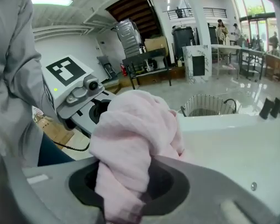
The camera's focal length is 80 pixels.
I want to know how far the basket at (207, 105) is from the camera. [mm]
667 mm.
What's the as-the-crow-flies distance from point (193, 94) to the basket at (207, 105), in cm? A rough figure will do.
85 cm.
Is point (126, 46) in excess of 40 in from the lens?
Yes.
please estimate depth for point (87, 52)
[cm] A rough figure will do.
249 cm.
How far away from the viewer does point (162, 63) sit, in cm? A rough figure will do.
226 cm.
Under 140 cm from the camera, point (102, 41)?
No.
